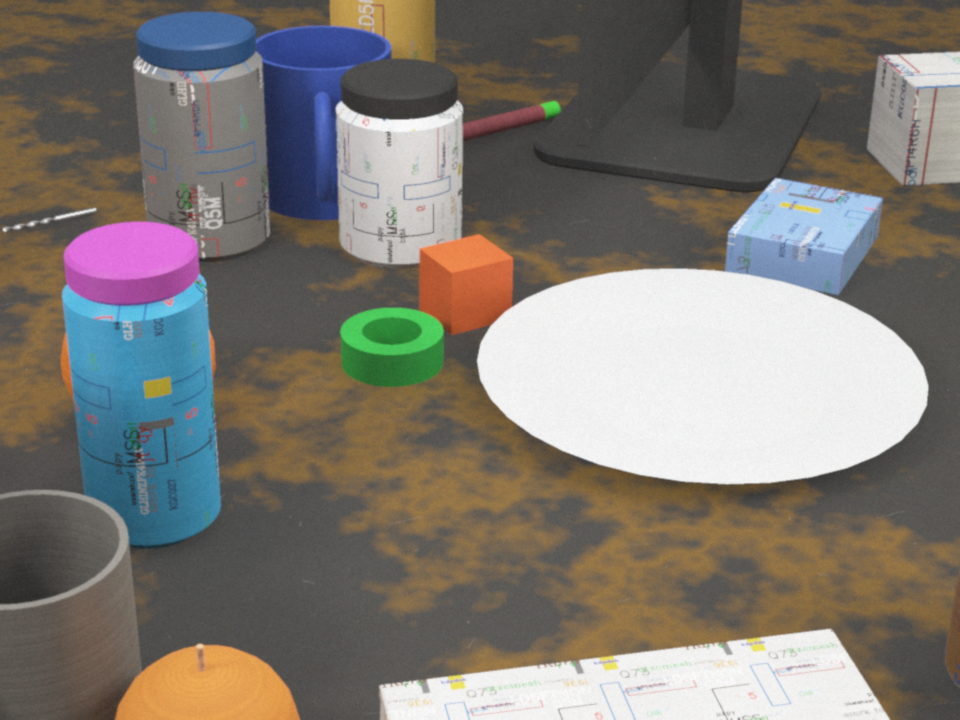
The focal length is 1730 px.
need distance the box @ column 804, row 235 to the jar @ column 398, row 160 About 24 cm.
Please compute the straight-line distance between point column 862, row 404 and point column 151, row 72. My estimate is 44 cm.
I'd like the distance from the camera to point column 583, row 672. Its depth is about 63 cm.
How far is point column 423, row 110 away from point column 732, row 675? approx 45 cm
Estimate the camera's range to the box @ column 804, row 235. Maybe 101 cm.
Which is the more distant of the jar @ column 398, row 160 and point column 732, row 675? The jar @ column 398, row 160 is further away.
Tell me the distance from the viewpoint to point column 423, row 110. Roughly 98 cm.
